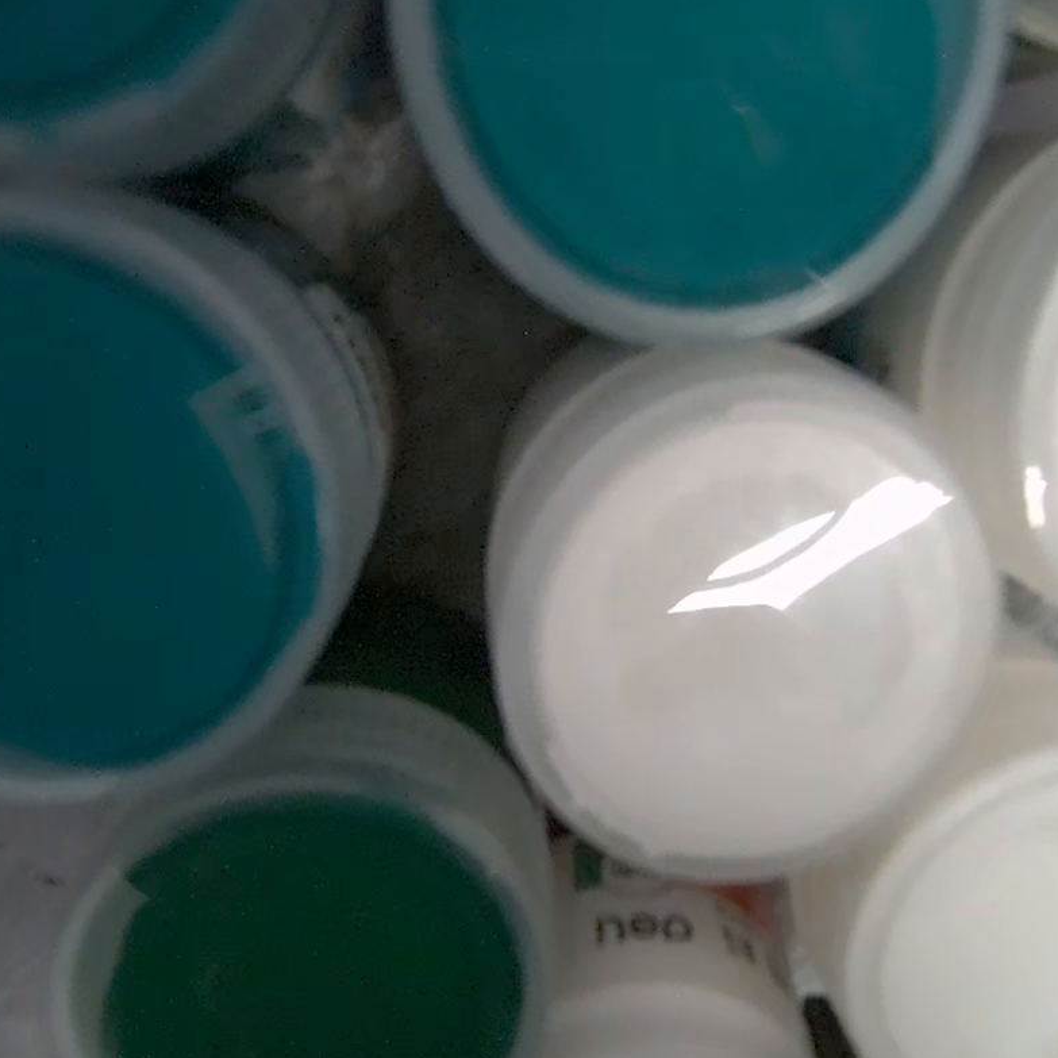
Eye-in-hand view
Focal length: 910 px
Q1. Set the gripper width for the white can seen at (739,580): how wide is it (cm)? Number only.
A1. 3.4

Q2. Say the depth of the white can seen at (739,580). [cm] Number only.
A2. 5.7

